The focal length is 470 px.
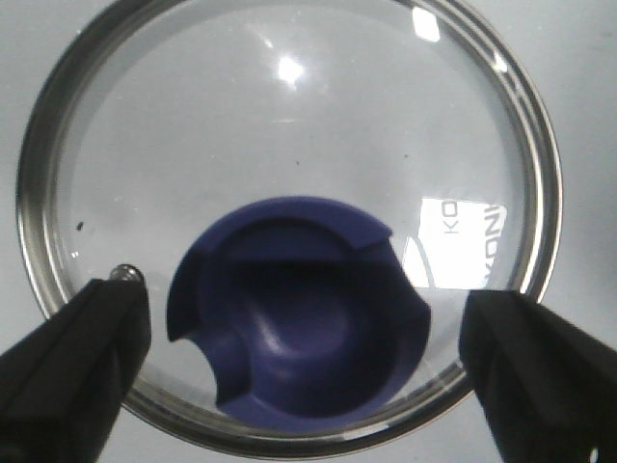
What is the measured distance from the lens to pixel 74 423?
0.228ft

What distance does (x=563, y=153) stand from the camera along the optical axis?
0.161 metres

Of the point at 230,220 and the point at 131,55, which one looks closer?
the point at 230,220

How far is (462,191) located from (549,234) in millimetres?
33

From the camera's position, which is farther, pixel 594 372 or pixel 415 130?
pixel 415 130

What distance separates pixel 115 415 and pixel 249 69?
0.103 meters

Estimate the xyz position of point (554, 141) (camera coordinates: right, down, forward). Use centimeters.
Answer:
(7.9, -2.2, 15.4)

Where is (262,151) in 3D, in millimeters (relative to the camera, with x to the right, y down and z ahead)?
(-15, -19, 155)

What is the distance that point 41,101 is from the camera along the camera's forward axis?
0.462 ft

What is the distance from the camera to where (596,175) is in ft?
0.537

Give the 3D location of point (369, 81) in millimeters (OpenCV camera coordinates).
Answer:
(19, -41, 151)

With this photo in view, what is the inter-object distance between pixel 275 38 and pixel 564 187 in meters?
0.110

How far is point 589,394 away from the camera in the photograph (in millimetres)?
70

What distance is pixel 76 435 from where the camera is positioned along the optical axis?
70 mm

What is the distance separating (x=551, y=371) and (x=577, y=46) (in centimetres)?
11.8

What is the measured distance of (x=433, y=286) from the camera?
0.567ft

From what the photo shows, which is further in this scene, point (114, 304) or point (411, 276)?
point (411, 276)

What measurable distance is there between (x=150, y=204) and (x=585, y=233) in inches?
6.00

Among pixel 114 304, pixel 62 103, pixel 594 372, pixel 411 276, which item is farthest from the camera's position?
pixel 411 276

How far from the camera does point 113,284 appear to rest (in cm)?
10.0

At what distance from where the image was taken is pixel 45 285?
6.28 inches

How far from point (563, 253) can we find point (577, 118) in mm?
48

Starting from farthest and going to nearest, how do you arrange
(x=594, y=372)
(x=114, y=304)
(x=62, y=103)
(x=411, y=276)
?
(x=411, y=276)
(x=62, y=103)
(x=114, y=304)
(x=594, y=372)
